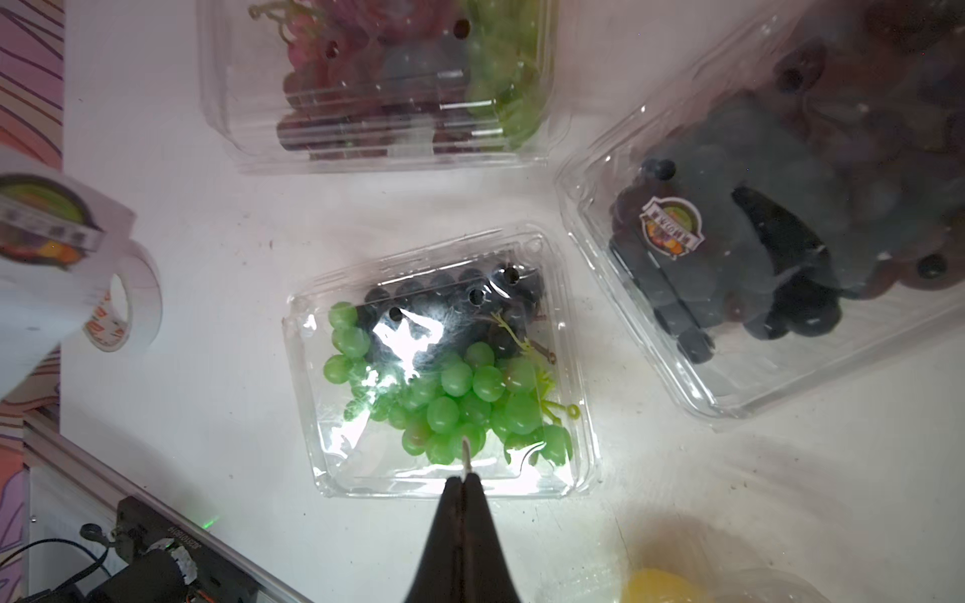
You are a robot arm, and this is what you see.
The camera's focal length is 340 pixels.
How wide is the sticker seen at x=671, y=222 from the gripper's point of view? Answer in centimeters. Tell me briefly.
Best guess: 2.5 centimeters.
What's the spatial distance between the sticker seen at x=671, y=222 and the tape roll seen at x=128, y=331? Answer in centimeters. Tell me briefly.
Just about 45.9 centimeters.
